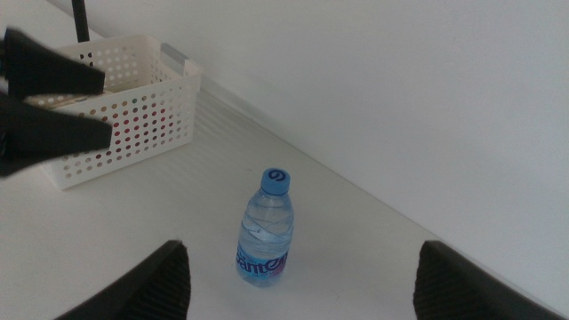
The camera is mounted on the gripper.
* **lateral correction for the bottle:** left 2.9 cm
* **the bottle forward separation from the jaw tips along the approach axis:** 29.3 cm
